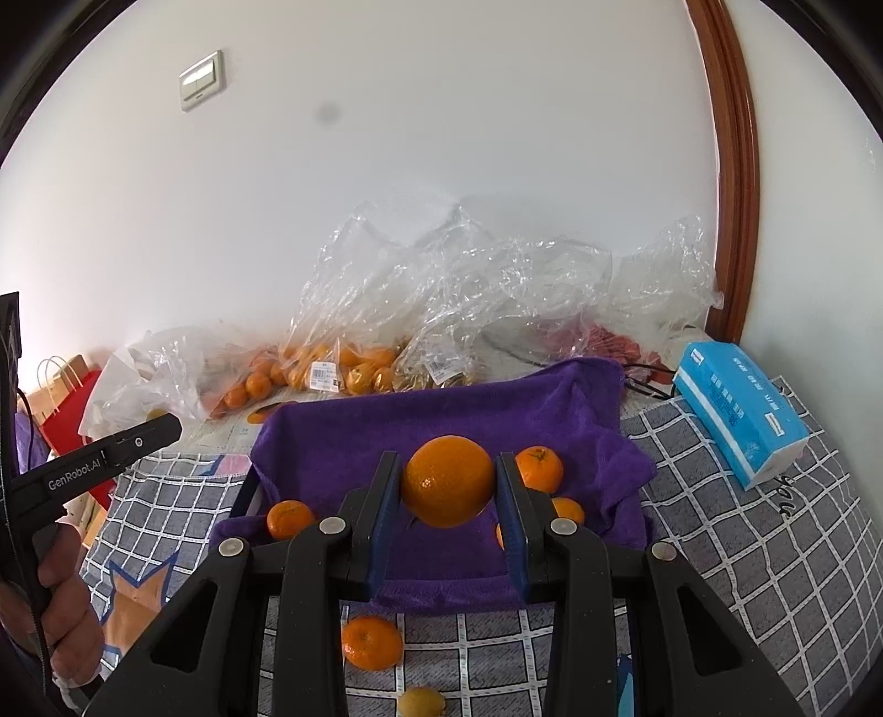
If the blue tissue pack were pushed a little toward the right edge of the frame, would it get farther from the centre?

yes

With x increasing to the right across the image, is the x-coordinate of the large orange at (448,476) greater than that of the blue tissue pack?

no

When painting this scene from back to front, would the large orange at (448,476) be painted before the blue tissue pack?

no

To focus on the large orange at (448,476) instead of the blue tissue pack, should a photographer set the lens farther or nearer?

nearer

